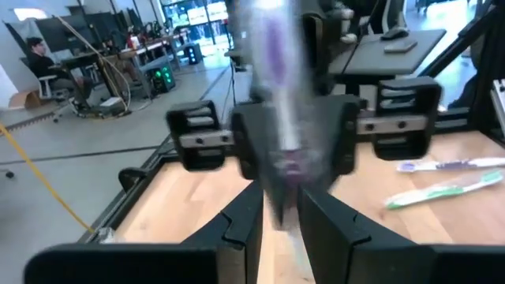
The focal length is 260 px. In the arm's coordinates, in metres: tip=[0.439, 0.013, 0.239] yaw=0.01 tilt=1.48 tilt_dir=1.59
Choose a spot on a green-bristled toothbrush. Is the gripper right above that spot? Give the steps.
Green-bristled toothbrush: pixel (411, 197)
Going straight down, the gripper lands at: (282, 214)
Gap right in the picture ≈ 0.197 m
Gap up in the picture ≈ 0.234 m
Picture right, in the arm's axes = (cos(yaw), sin(yaw)) = (cos(0.01), sin(0.01)) = (1.000, 0.010)
Picture up, in the arm's axes = (-sin(yaw), cos(yaw)) = (-0.010, 1.000)
Move = gap right · picture right + gap up · picture up = 0.197 · (1.000, 0.010) + 0.234 · (-0.010, 1.000) = (0.195, 0.236) m
New position = tip + move = (0.439, 0.013) + (0.195, 0.236) = (0.634, 0.249) m
Length of the move = √(0.195² + 0.236²) = 0.306 m
Lined up (within 0.02 m)? 0.306 ≥ 0.02, so no
